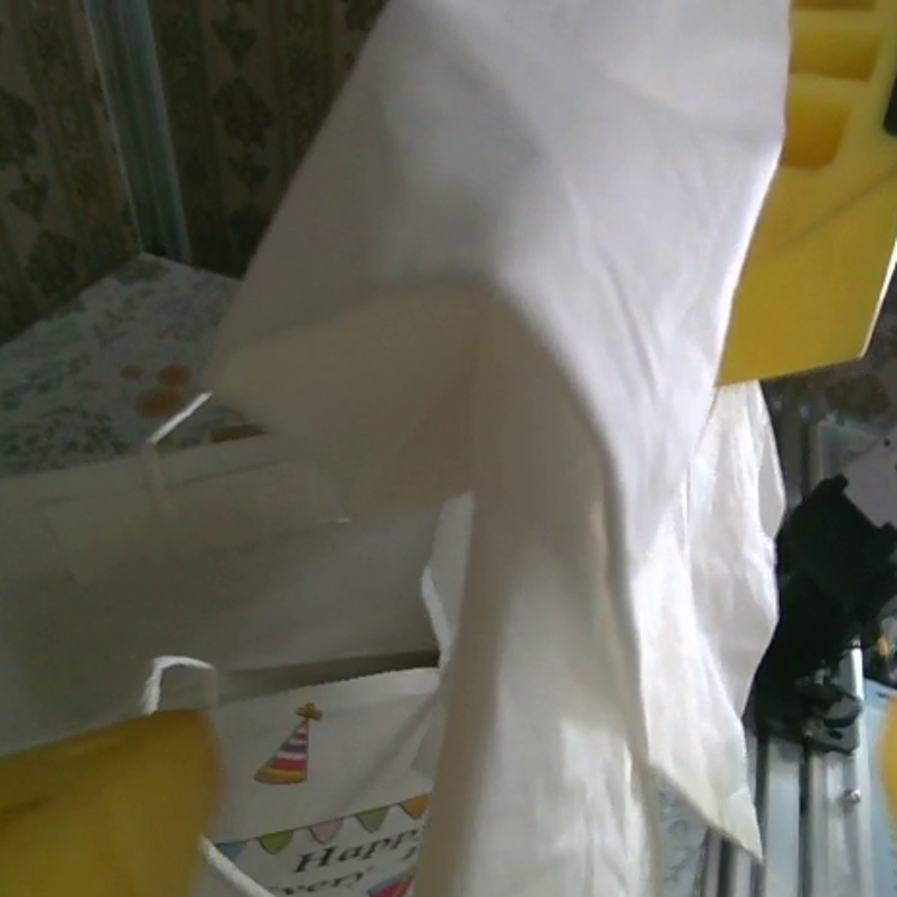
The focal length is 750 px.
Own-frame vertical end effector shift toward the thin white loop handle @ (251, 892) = down
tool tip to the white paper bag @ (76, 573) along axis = 16.8 centimetres
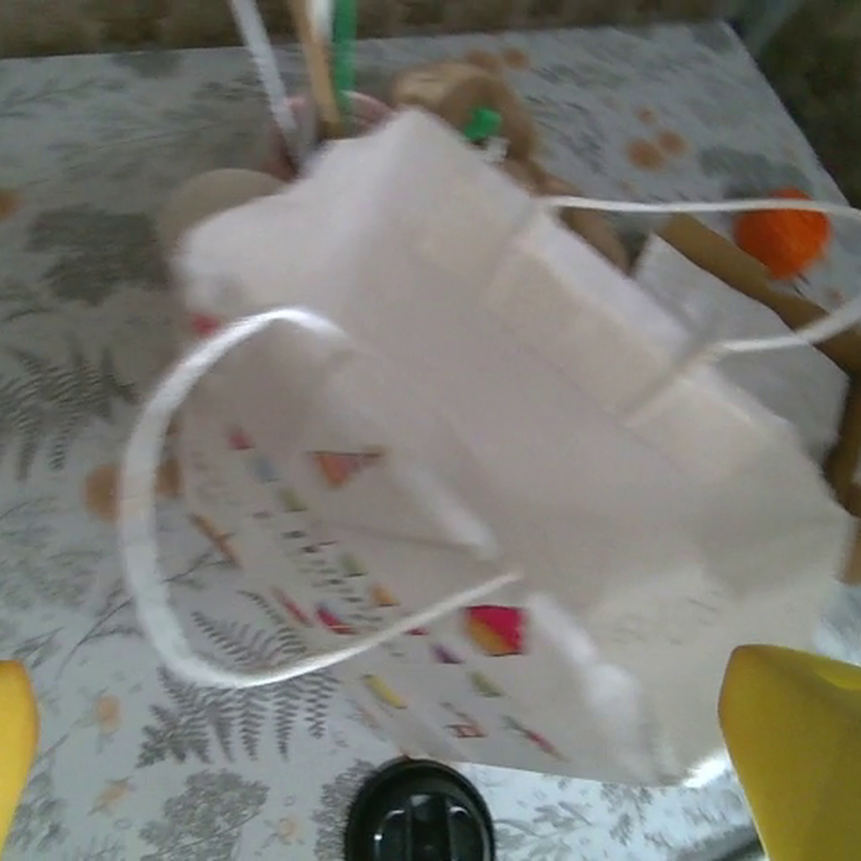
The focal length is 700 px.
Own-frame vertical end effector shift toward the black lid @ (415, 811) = down
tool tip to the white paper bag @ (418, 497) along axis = 10.5 centimetres
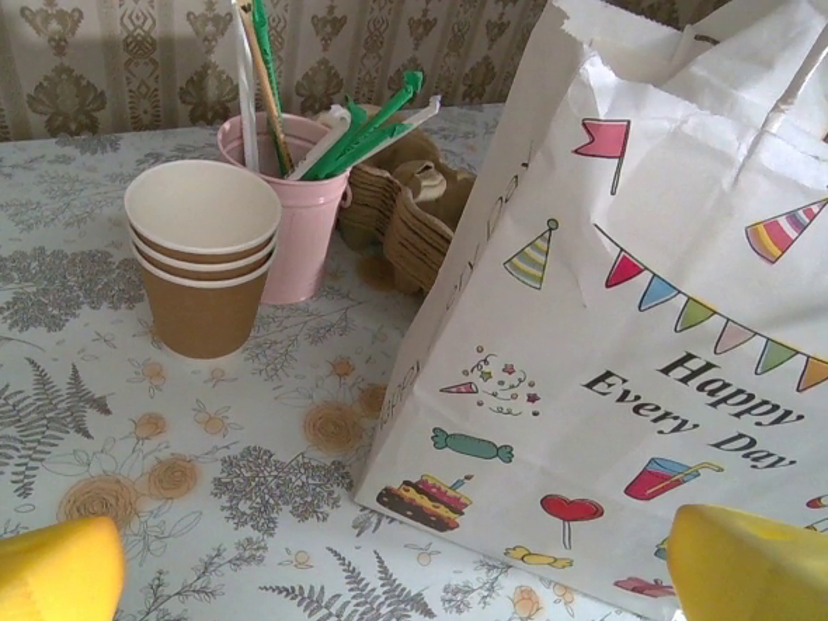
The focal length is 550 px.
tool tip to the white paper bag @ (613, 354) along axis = 11.2 centimetres
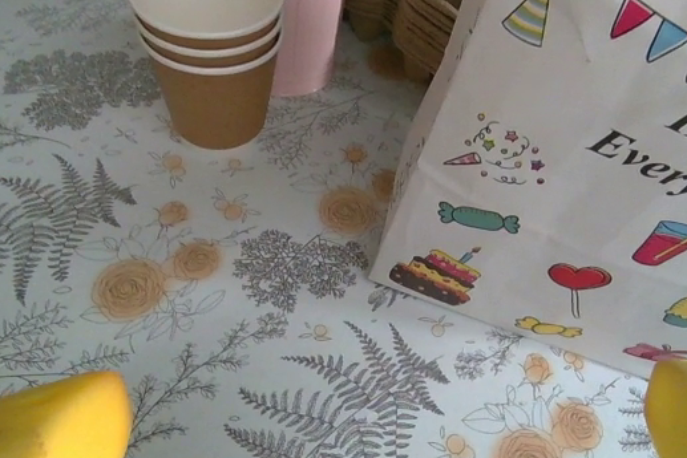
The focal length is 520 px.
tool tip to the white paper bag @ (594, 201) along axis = 12.9 centimetres
